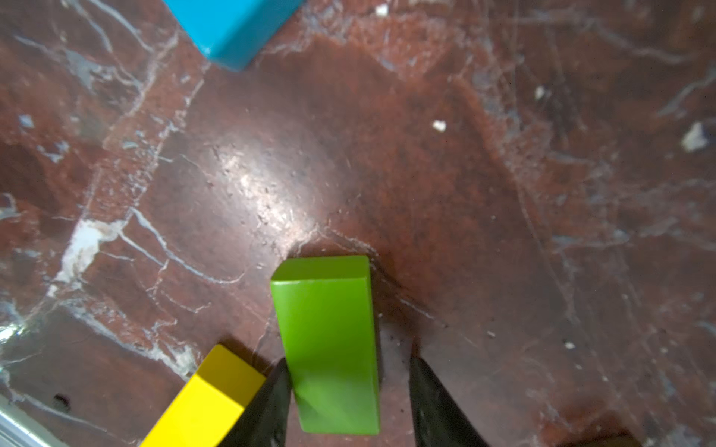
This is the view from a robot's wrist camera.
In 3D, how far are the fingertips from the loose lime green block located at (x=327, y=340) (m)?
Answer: From the fingertips, the distance to the loose lime green block located at (x=327, y=340) comes to 0.025 meters.
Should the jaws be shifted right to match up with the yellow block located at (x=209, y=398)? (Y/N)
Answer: N
